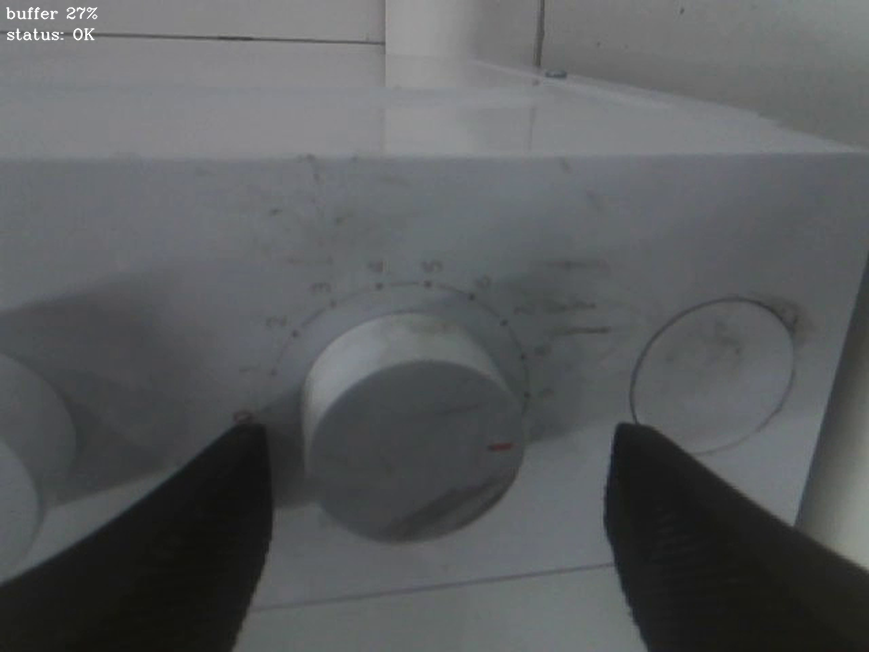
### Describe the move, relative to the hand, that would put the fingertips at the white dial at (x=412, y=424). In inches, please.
Left: 0.2 in, up: 0.6 in and back: 0.3 in.

